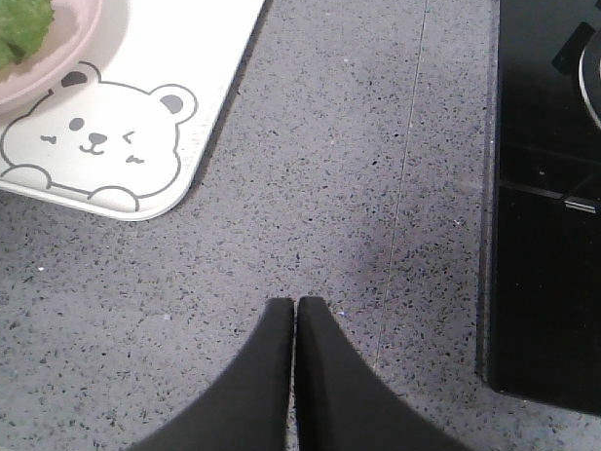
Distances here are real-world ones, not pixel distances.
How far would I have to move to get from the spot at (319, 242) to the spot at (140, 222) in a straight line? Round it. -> 11 centimeters
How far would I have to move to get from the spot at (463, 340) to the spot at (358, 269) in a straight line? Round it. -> 7 centimeters
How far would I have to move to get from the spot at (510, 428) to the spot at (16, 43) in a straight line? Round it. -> 37 centimeters
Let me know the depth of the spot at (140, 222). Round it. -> 29 centimeters
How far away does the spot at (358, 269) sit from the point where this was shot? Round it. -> 29 centimeters
